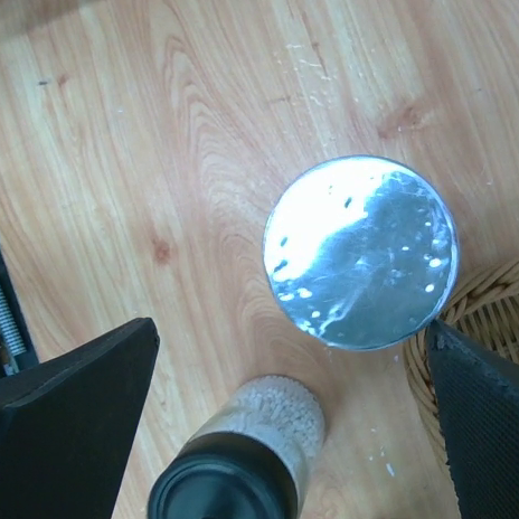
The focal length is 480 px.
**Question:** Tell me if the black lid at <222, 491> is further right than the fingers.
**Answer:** no

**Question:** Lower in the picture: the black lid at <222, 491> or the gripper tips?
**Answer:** the black lid at <222, 491>

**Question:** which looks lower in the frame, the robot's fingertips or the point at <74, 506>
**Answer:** the point at <74, 506>

